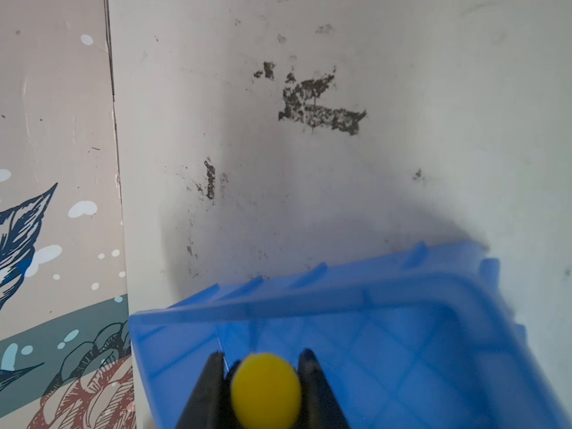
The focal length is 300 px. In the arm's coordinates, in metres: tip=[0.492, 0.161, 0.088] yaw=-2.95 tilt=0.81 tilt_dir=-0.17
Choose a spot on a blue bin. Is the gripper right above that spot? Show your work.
Blue bin: pixel (413, 337)
Where the gripper would land: (358, 284)
Error right in the image ~ 0.027 m
Error up in the image ~ -0.011 m
Image right, in the arm's axes = (cos(yaw), sin(yaw)) = (cos(-2.95), sin(-2.95)) = (-0.982, -0.190)
Image up, in the arm's axes = (-sin(yaw), cos(yaw)) = (0.190, -0.982)
Move = error right * image right + error up * image up = 0.027 * (-0.982, -0.190) + (-0.011) * (0.190, -0.982) = (-0.029, 0.006) m
Target = tip + move = (0.492, 0.161) + (-0.029, 0.006) = (0.463, 0.167) m
Distance to move = sqrt((-0.029)**2 + 0.006**2) = 0.030 m
Lined up (within 0.02 m)? 0.030 >= 0.02, so no
